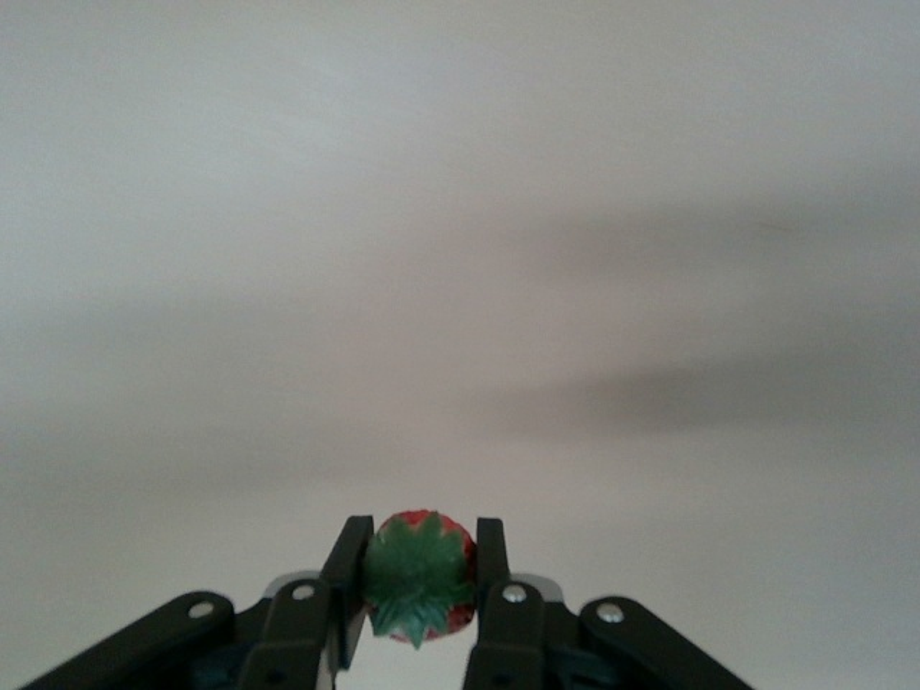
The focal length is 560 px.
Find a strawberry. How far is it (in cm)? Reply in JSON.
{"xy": [420, 559], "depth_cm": 13.4}
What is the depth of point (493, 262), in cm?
28.0
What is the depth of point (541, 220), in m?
0.271
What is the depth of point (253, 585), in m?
0.365
